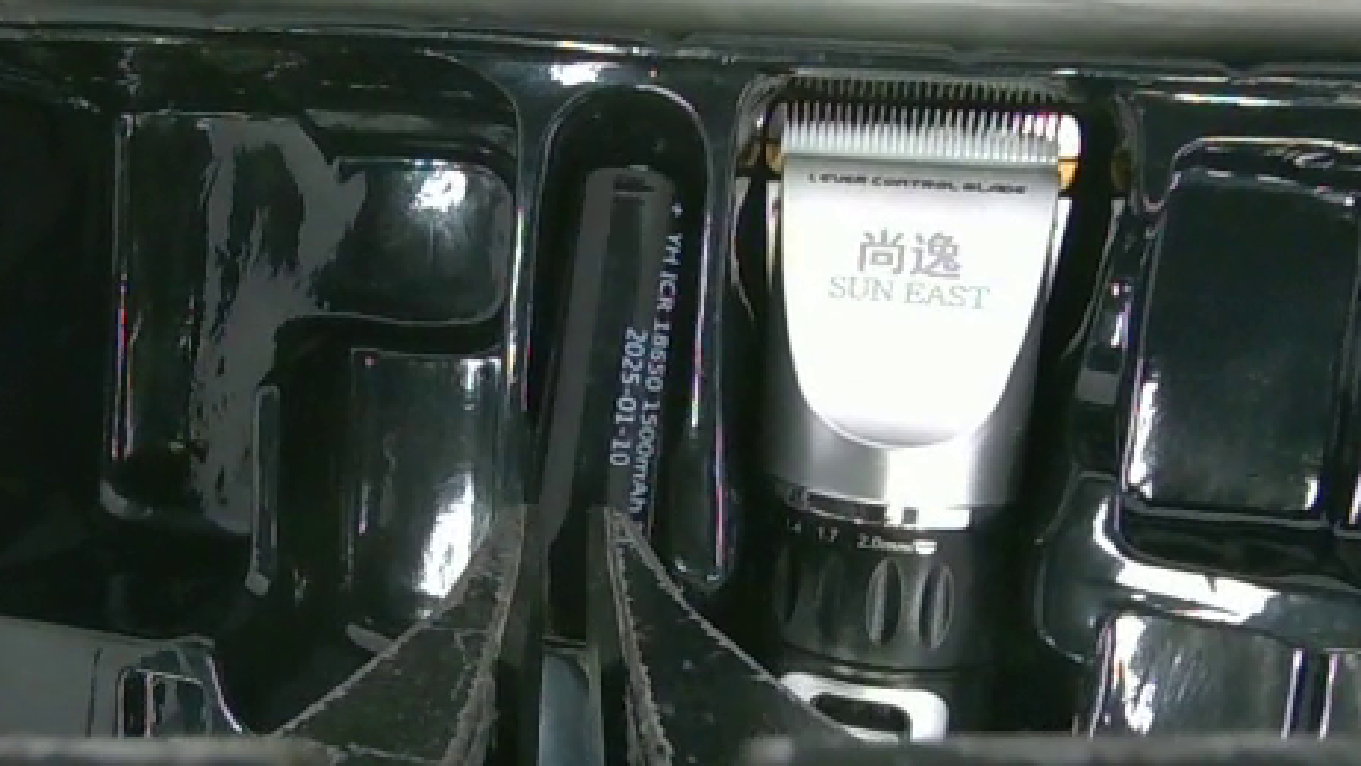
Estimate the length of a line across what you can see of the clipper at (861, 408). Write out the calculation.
True size ≈ 3.5 cm
Endpoints: (767, 408), (1026, 410)
Apparent size = √((1026 - 767)² + (410 - 408)²) = 259 px
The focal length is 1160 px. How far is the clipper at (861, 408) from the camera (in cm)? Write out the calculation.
Distance from the camera = focal length · true size / apparent size = 1160 · 3.5 / 259 = 15.7 cm
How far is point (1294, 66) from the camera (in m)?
0.138
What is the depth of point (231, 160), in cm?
21.4
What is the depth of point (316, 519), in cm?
20.4
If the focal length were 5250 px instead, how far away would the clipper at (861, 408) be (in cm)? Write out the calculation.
Distance from the camera = focal length · true size / apparent size = 5250 · 3.5 / 259 = 70.9 cm
